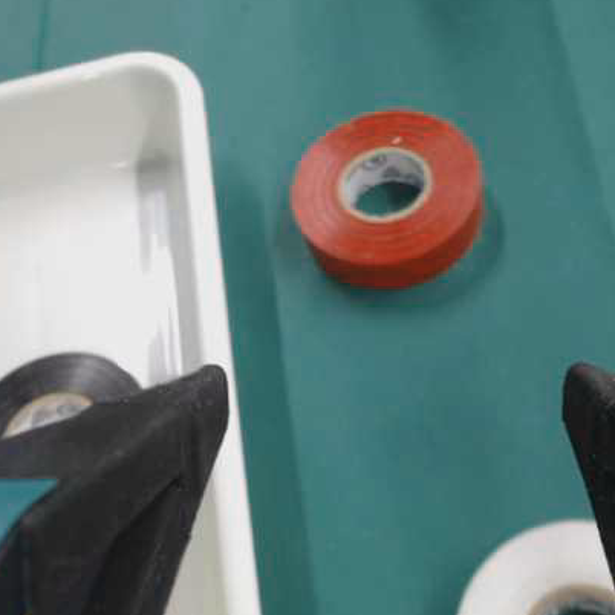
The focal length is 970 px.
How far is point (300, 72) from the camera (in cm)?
43.8
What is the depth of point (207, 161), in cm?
36.7
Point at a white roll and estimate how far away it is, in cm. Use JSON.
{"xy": [549, 571], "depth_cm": 29.8}
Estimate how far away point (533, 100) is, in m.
0.410
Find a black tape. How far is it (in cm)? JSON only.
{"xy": [54, 387], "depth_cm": 35.1}
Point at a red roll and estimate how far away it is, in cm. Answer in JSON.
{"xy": [396, 250], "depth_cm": 36.1}
